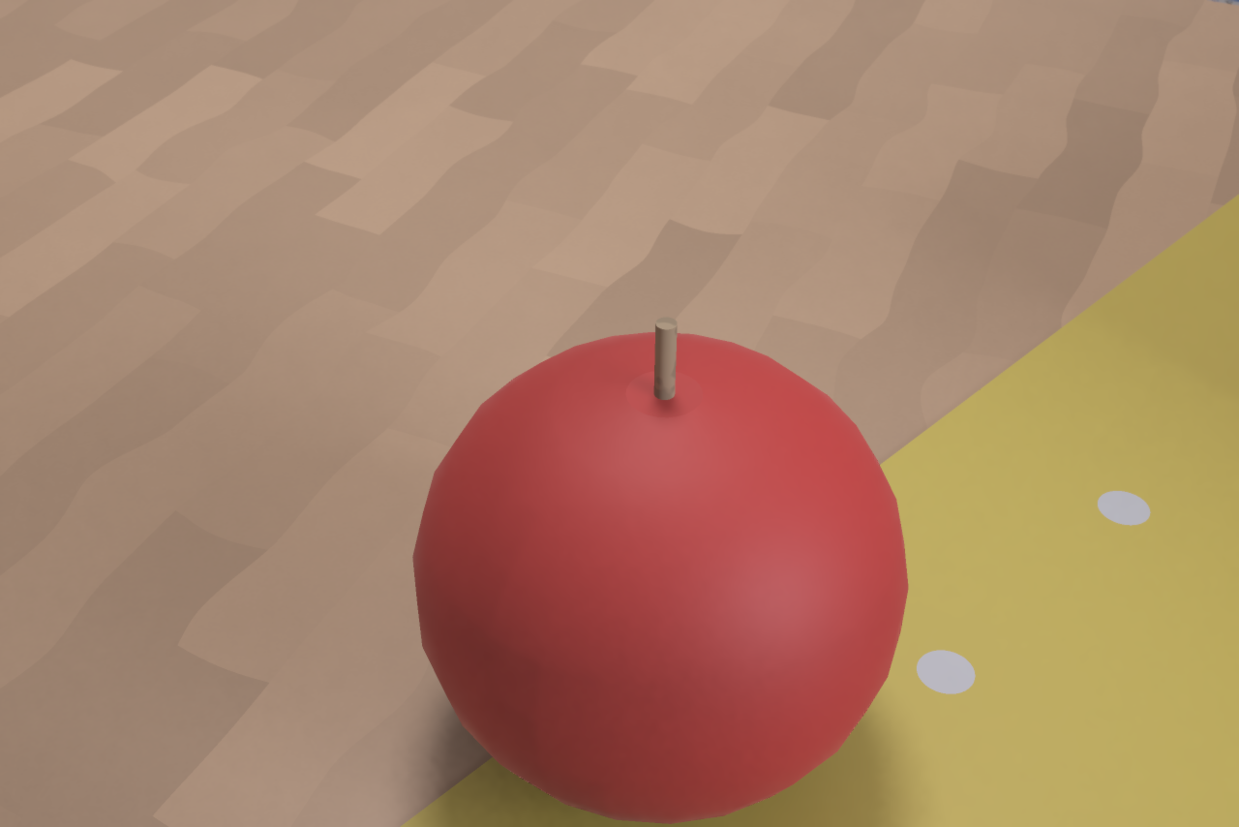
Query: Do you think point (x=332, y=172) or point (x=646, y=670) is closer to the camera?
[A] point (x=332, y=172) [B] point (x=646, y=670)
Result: B
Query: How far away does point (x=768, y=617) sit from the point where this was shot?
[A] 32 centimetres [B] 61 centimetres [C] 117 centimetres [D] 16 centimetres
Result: D
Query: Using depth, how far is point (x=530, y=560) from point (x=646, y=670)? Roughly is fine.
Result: 2 centimetres.
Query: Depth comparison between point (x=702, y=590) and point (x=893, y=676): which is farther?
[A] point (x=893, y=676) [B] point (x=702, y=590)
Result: A
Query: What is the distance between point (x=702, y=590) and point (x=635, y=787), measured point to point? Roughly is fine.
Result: 3 centimetres.
